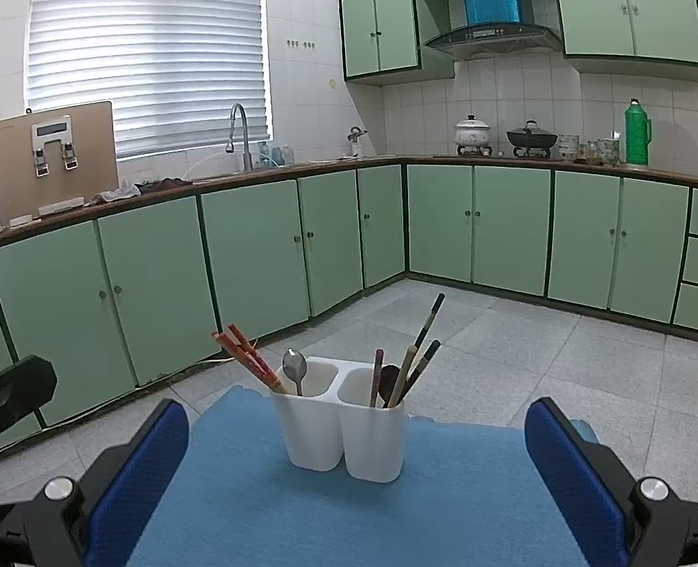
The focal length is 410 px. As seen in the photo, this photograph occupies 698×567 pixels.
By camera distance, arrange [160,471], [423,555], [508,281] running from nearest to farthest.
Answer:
[160,471]
[423,555]
[508,281]

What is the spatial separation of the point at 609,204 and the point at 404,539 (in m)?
1.898

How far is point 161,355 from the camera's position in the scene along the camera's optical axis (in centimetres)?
152.4

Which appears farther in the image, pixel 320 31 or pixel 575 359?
pixel 320 31

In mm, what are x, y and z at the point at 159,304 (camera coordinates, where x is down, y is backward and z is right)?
(80, -1486, -742)

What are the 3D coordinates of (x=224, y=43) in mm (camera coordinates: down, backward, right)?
(-1373, -1994, -716)

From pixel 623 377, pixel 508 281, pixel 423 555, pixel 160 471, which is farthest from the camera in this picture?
pixel 508 281

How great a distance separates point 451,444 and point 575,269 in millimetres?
1779

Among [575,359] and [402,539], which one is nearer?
[402,539]

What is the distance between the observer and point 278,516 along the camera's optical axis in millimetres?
395

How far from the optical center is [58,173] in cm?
126.3

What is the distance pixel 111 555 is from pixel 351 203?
215.5cm

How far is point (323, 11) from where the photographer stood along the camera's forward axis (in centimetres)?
241.1

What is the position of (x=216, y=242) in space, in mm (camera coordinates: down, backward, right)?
(-170, -1627, -544)

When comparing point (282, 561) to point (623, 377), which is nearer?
point (282, 561)

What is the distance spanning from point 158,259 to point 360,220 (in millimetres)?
1153

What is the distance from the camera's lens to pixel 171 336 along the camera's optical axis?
1545 millimetres

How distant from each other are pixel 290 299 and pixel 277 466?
1.494 m

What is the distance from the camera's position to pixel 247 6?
2.022m

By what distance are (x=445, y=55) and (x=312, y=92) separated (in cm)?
93.0

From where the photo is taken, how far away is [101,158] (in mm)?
1386

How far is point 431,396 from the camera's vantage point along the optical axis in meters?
1.436

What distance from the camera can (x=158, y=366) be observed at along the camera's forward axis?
1.523 metres
